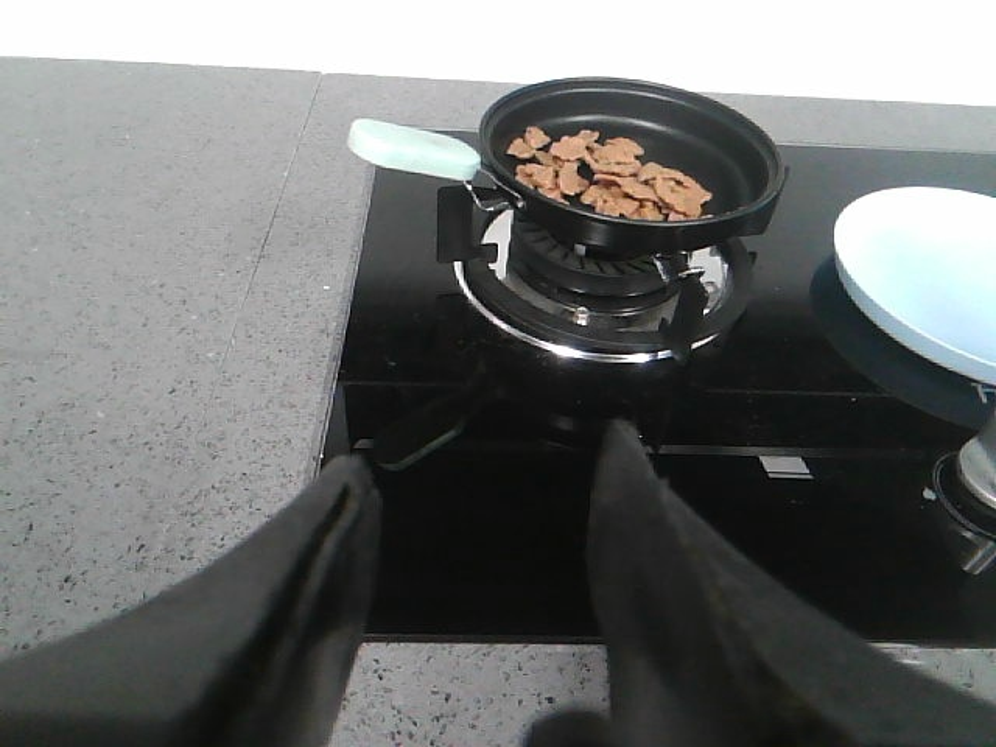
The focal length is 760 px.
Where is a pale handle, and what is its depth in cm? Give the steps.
Location: (392, 147)
Edges: (347, 137), (480, 163)
Size in pixels = sqrt((480 - 347)^2 + (163 - 137)^2) = 136 px
Physical size ≈ 6.3 cm
Depth = focal length * physical size / size in pixels = 760 * 6.3 / 136 = 35.2 cm
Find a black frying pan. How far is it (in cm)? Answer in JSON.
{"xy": [687, 131], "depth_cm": 46.4}
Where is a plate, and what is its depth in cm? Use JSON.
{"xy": [914, 248], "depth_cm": 51.3}
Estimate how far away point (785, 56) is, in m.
0.674
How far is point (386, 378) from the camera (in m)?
0.398
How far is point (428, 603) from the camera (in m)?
0.308
